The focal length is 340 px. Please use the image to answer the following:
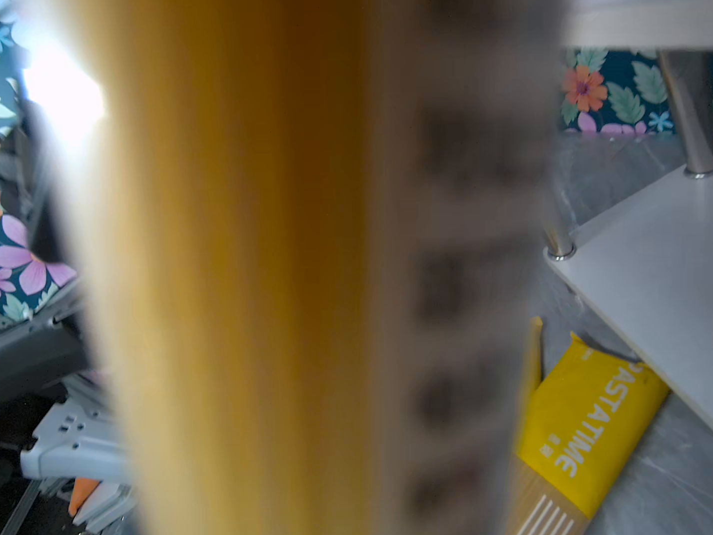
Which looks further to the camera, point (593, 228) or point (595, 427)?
point (593, 228)

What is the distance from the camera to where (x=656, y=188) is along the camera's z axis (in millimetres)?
404

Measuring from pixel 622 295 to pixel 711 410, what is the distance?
11.6cm

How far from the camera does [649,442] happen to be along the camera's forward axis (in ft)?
1.053

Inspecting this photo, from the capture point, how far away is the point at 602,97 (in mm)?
602

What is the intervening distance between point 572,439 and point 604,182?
1.314 ft

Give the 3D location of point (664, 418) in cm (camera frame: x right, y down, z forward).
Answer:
(28.2, 13.0, 32.6)

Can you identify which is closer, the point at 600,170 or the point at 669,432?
the point at 669,432

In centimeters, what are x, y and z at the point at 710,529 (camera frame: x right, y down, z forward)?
(26.4, 18.4, 26.9)

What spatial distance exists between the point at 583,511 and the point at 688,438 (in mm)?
112

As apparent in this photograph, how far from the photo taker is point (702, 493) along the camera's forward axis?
283 mm

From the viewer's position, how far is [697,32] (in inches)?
3.97

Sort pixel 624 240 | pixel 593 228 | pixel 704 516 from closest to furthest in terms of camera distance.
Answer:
pixel 704 516 < pixel 624 240 < pixel 593 228

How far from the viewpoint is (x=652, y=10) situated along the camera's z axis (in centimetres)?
10.9

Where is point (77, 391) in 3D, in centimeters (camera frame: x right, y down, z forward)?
(-29.3, 12.1, 34.3)

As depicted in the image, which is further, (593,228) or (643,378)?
(593,228)

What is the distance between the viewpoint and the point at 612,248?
38.8cm

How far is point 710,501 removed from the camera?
27.8cm

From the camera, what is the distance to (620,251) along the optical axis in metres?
0.380

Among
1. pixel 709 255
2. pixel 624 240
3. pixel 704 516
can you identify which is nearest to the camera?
pixel 704 516

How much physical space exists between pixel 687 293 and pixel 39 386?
565 mm

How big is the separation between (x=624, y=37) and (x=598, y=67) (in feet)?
1.949

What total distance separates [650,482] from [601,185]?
404 mm
